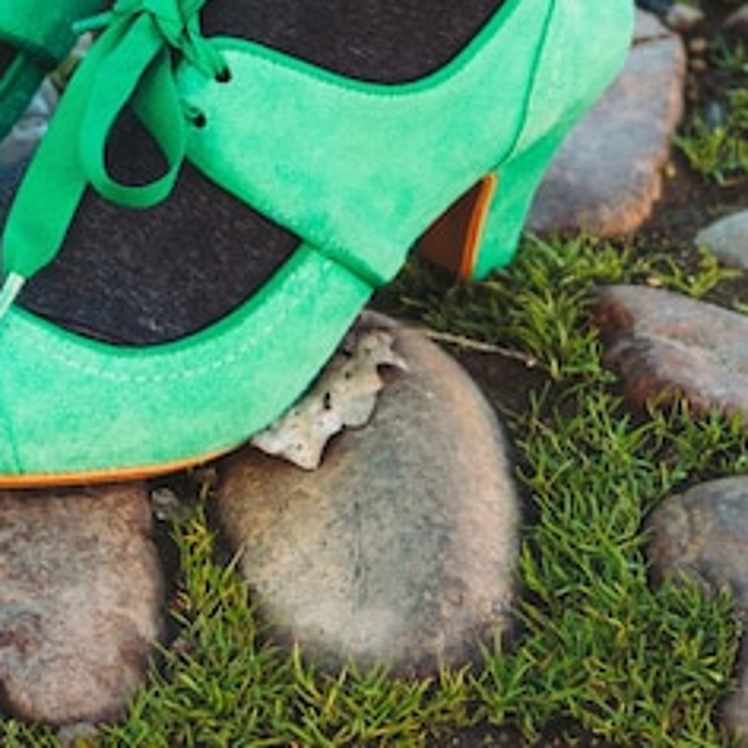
the shoe heel seen at x=489, y=217 ↔ the green shoelace seen at x=115, y=93 distance (cm)	11
the green shoelace seen at x=115, y=93 depth (from camera) (cm)	76
